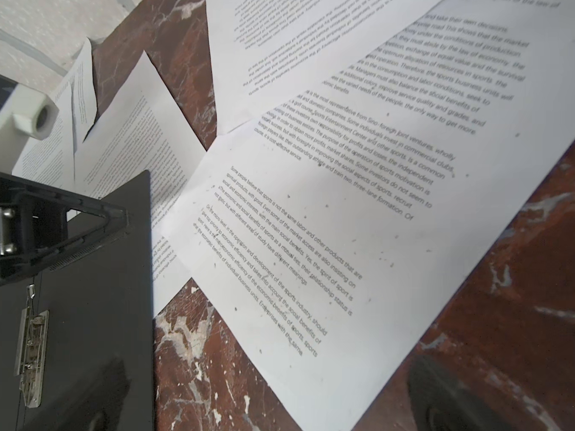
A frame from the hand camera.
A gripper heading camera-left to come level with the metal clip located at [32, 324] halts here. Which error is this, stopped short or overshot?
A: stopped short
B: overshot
A: stopped short
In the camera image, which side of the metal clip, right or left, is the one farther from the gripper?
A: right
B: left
B: left
